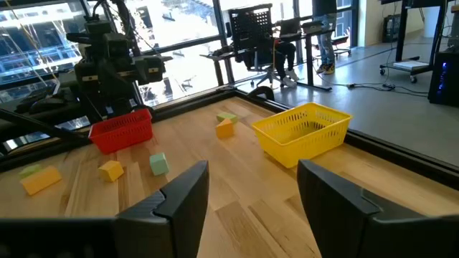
- How far is the teal cube @ (x=158, y=162) located from the orange block @ (x=46, y=176)? (in cm) A rough figure will do. Digits only.
= 26
- From this photo, how wide is the orange block @ (x=46, y=176)? (in cm) A rough figure will do. Digits only.
= 4
- Find the depth of the light green block @ (x=34, y=168). (in cm) A rough figure will do. Digits only.
= 52
- How far back from the lens is the teal cube @ (x=158, y=162)? (in cm) A rough figure will do. Digits only.
= 45
